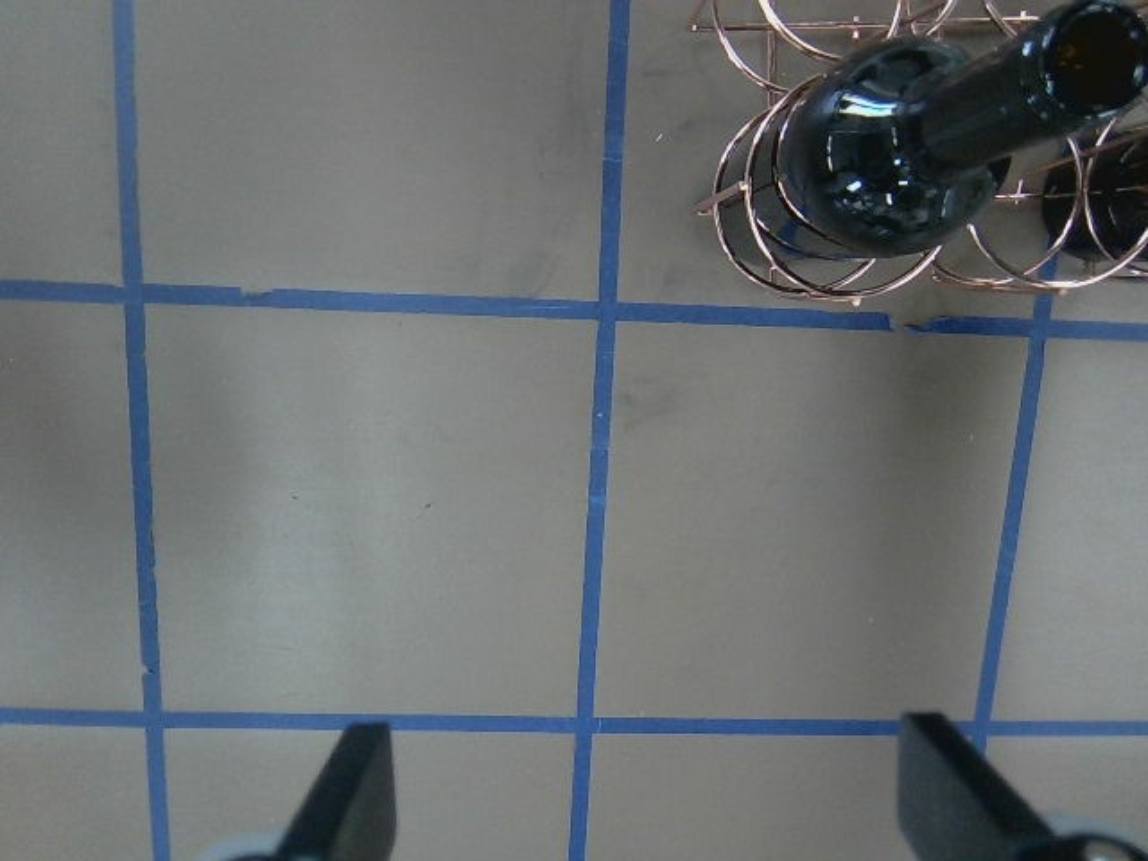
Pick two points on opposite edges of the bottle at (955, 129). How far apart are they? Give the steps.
Actual size ≈ 6.0 cm
Endpoints: (890, 40), (998, 187)
Size in the image = √((998 - 890)² + (187 - 40)²) = 182 px
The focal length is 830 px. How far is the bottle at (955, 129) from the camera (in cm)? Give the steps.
Depth = focal length × actual size / size in the image = 830 × 6.0 / 182 = 27.4 cm
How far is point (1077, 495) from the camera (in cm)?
47.3
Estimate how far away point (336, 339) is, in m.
0.44
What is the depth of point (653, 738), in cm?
48.9
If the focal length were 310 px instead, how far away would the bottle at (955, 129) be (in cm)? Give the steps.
Depth = focal length × actual size / size in the image = 310 × 6.0 / 182 = 10.2 cm
